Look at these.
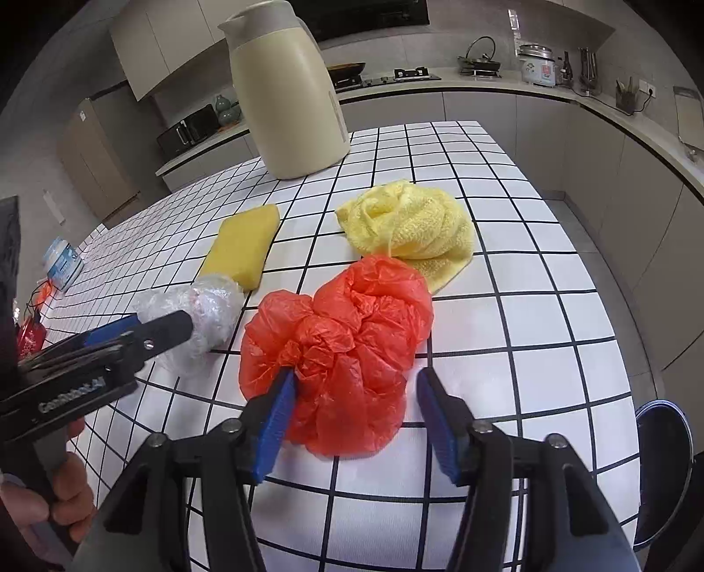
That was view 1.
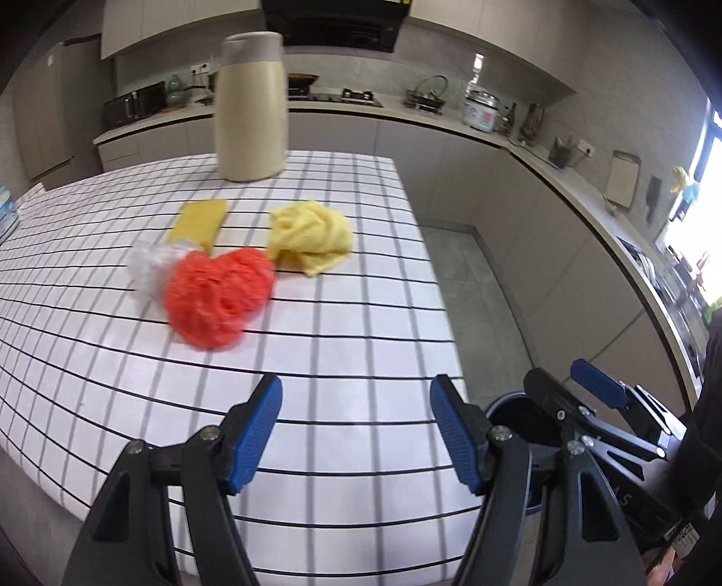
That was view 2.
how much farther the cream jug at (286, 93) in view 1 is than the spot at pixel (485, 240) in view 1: 54 mm.
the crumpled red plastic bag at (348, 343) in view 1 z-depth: 109 mm.
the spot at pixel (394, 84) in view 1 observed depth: 1077 mm.
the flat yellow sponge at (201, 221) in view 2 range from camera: 286 mm.
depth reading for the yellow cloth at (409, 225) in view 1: 140 mm.
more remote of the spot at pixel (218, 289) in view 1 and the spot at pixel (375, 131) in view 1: The spot at pixel (375, 131) in view 1.
